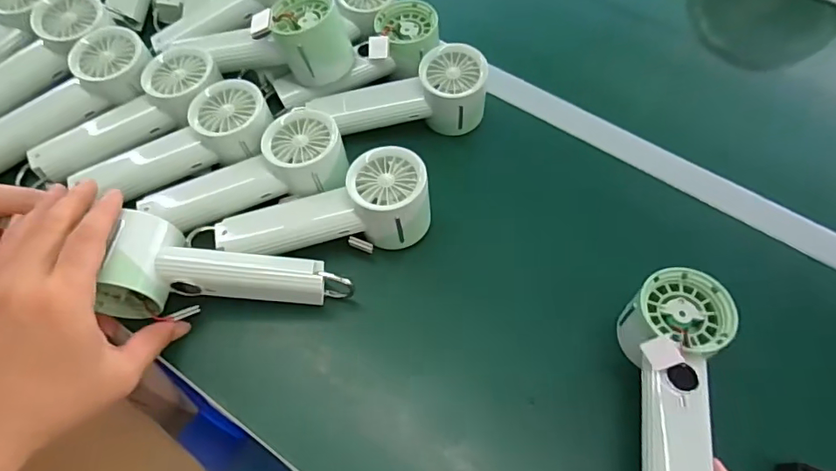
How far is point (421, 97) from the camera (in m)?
0.439
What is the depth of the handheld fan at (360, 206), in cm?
39.5
